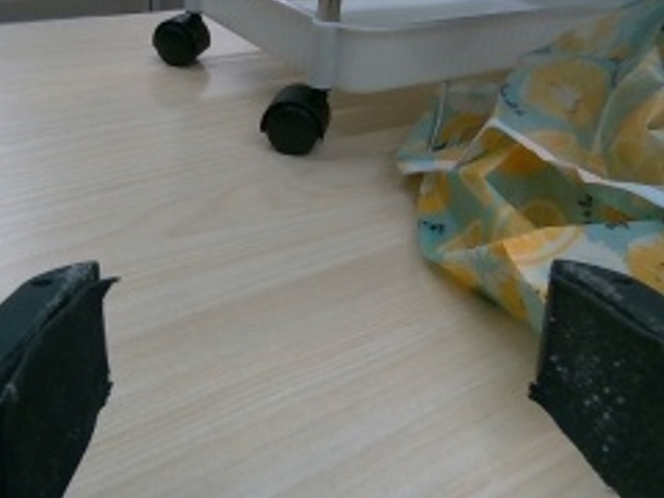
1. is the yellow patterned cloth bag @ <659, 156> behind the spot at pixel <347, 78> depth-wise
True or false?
false
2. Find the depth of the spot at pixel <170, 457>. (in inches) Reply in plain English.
The depth of the spot at pixel <170, 457> is 7.3 inches.
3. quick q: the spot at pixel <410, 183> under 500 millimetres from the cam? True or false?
true
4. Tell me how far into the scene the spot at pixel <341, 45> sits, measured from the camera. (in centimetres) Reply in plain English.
Looking through the camera, the spot at pixel <341, 45> is about 32.9 centimetres away.
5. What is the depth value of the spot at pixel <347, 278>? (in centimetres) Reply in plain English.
The spot at pixel <347, 278> lies at roughly 27.5 centimetres from the camera.
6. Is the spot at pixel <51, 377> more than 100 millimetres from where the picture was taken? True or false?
false
